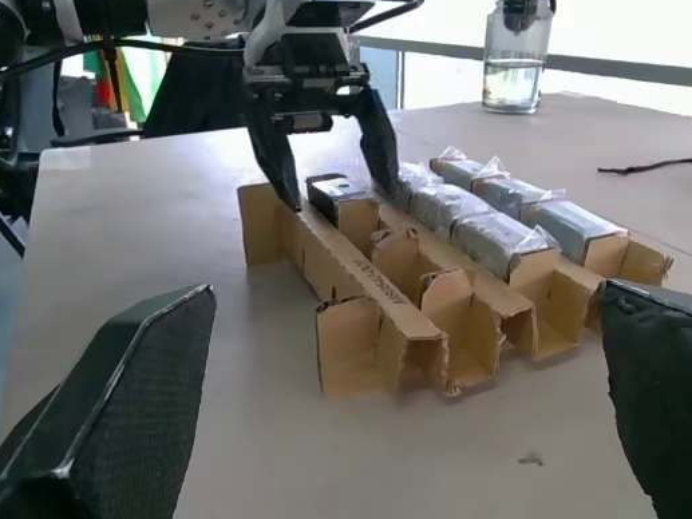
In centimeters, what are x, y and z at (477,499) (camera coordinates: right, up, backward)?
(4.4, -8.0, -17.3)

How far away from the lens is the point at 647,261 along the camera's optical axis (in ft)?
0.816

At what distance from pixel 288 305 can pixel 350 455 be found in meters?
0.115

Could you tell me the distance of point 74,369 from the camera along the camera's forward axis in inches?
2.63

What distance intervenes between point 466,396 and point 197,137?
0.508 meters

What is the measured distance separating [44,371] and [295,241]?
0.142 meters

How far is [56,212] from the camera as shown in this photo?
42.0 cm

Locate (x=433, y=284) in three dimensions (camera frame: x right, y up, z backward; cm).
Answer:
(3.6, -1.0, -21.6)

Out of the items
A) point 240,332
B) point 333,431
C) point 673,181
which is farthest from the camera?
point 673,181

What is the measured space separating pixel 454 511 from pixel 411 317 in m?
0.072

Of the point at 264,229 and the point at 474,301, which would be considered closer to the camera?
the point at 474,301

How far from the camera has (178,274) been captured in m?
0.325

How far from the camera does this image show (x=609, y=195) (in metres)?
0.425

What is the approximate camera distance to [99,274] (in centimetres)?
32.6

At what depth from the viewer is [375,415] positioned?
0.211 metres

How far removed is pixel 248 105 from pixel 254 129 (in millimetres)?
14

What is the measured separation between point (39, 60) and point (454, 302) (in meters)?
0.274

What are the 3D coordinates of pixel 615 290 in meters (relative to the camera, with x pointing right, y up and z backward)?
(0.048, -0.006, -0.093)

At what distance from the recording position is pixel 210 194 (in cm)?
44.5

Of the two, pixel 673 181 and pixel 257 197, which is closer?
pixel 257 197

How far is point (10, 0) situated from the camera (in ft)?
0.890

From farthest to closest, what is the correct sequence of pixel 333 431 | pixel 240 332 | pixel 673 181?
pixel 673 181 > pixel 240 332 > pixel 333 431

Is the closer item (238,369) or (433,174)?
(238,369)
